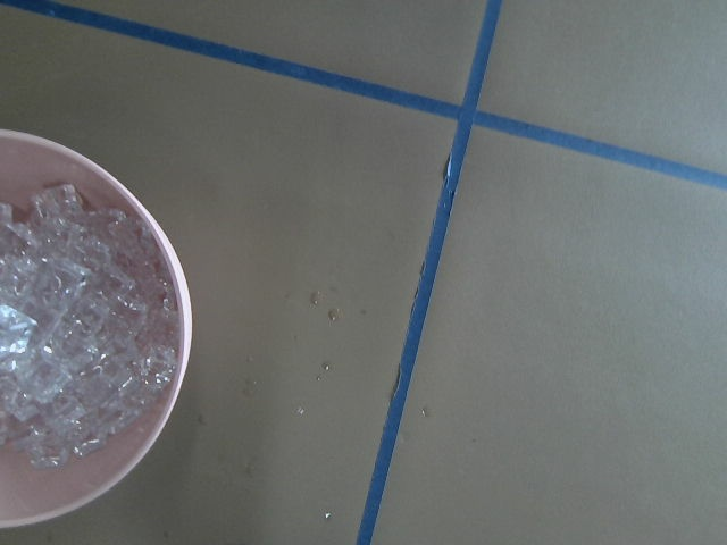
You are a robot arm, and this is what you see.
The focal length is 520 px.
**Question:** distance from camera to point (554, 199)? I need it in centimeters.
**Answer:** 37.5cm

**Question:** Could you estimate how far the ice at (68, 319) is from the camera? I need it in centimeters.
**Answer:** 31.9cm

**Question:** Checking: how far is point (378, 419) from the ice at (68, 319)? I need it in centimeters.
**Answer:** 21.3cm

**Question:** Check: point (284, 115) nearer than 50cm to camera?
**Answer:** Yes

**Question:** Depth of point (378, 419) from the viewer? I need it in centimeters.
**Answer:** 37.5cm

**Question:** Need depth of point (527, 231) from the camera. I need it in centimeters.
**Answer:** 37.5cm

**Question:** i need the depth for point (360, 173)
I need it in centimeters.
**Answer:** 36.7cm

**Question:** Distance from point (527, 231) to point (284, 115)? I need it in centimeters.
**Answer:** 19.0cm

